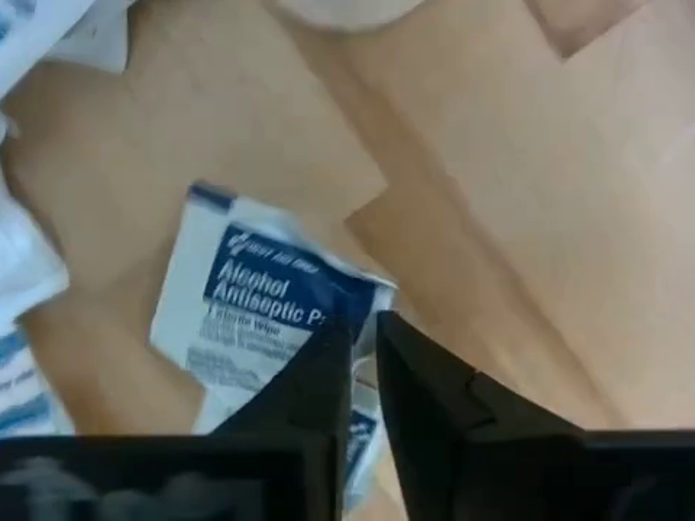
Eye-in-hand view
dist pixel column 552, row 232 to the wooden tabletop at column 519, row 188 ... 1.2 cm
dist pixel column 497, row 403 to pixel column 451, row 175 ... 5.4 cm
distance from camera to the wooden tabletop at column 519, row 188 ... 10.4 cm
estimated depth of pixel column 272, row 372 ... 11.0 cm
pixel column 590, row 159 z distance from camera ... 10.3 cm
pixel column 451, row 175 camera range ... 10.4 cm
